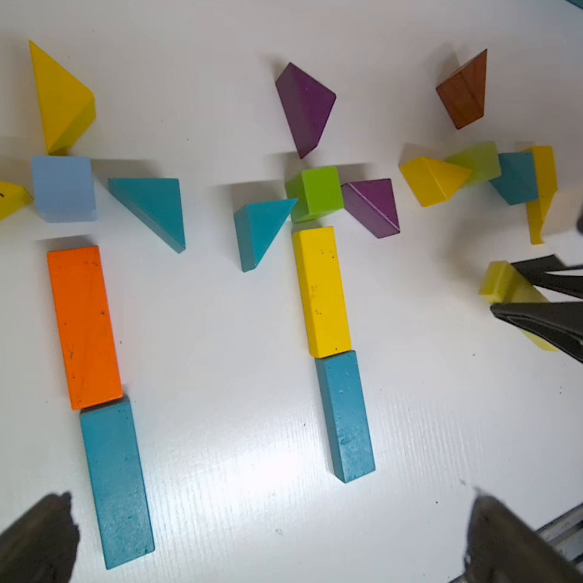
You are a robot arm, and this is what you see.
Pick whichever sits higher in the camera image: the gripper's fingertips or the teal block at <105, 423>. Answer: the teal block at <105, 423>
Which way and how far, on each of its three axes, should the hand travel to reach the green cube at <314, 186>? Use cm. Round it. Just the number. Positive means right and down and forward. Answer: +3, -2, +22
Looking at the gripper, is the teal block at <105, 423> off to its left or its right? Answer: left
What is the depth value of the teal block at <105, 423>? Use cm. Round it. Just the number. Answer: 24
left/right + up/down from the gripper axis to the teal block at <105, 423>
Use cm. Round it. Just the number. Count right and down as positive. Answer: -10, +9
